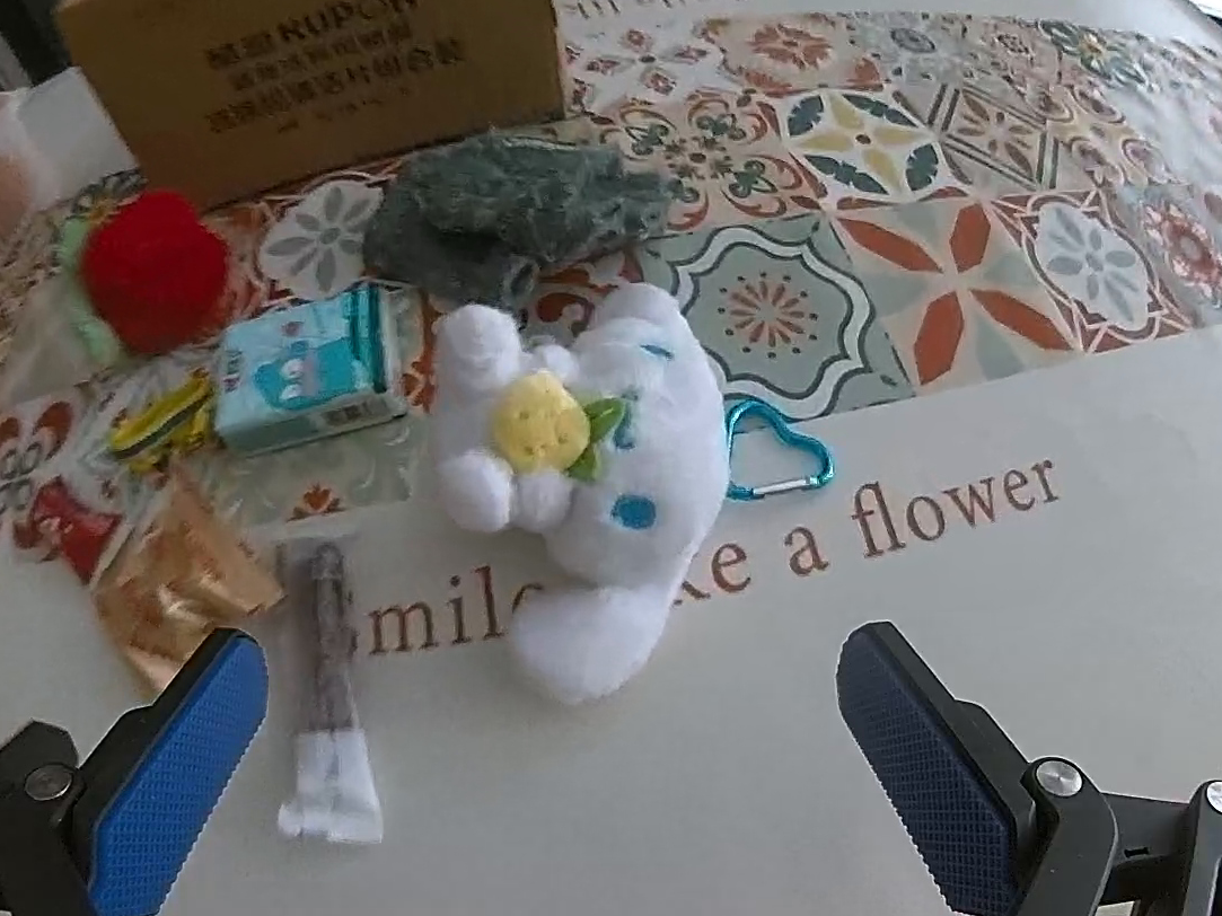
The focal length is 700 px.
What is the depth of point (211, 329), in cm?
30.8
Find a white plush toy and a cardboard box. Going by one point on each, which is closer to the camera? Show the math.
White plush toy: pixel (592, 445), depth ≈ 18.9 cm
Cardboard box: pixel (354, 2), depth ≈ 26.4 cm
Comparison: 18.9 < 26.4
Closer: white plush toy
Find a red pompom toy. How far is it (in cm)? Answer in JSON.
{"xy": [154, 266], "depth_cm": 26.8}
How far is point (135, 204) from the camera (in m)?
0.270
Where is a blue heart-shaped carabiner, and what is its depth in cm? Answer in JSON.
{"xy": [799, 440], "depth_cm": 23.7}
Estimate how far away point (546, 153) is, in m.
0.292
